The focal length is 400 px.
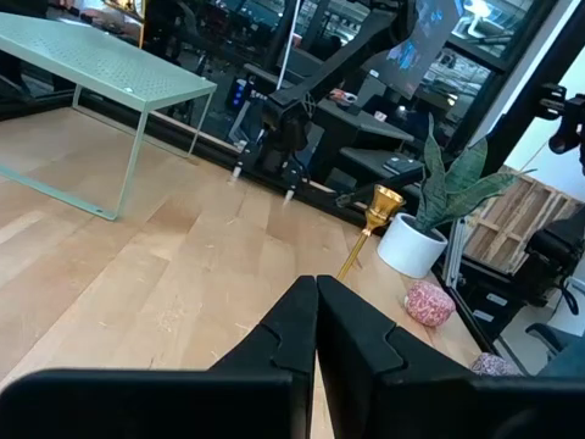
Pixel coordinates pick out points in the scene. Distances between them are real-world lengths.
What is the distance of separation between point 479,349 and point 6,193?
0.598 metres

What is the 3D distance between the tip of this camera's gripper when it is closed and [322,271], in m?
0.430

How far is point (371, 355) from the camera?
6.3 centimetres

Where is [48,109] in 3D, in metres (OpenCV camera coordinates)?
(-0.387, -0.175, 0.607)

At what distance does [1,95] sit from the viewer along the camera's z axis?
1.726 feet

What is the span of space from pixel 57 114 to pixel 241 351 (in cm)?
68.5

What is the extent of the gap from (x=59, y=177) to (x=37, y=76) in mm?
269

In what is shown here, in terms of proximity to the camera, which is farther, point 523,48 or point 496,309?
point 523,48

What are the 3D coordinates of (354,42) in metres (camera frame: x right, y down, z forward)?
(0.112, -0.324, 0.726)

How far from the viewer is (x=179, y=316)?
0.335 meters

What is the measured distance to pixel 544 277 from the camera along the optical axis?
775 millimetres

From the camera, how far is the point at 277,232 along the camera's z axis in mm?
581

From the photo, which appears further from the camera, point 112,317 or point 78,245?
point 78,245

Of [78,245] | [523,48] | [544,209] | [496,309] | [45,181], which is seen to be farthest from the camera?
[544,209]

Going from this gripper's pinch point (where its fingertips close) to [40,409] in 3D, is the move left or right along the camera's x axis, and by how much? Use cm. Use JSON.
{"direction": "left", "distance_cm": 2.8}

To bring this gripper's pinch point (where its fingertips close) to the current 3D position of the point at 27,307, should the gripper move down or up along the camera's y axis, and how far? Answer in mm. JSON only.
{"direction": "down", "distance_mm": 43}

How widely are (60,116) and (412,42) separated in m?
1.001

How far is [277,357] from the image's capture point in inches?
2.41

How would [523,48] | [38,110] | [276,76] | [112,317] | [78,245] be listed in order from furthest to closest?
[276,76] → [523,48] → [38,110] → [78,245] → [112,317]

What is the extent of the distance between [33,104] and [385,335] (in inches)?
26.09

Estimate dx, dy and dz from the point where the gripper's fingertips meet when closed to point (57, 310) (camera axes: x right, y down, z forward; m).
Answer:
(-0.179, 0.047, 0.172)

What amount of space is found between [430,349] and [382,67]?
48.47 inches

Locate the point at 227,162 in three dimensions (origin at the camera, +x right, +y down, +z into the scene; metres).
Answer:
(-0.123, -0.107, 0.740)

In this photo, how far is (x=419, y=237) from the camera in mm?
635

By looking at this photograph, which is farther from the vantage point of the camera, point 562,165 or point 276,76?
point 562,165

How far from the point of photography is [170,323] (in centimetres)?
32.2

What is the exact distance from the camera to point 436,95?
5.332ft
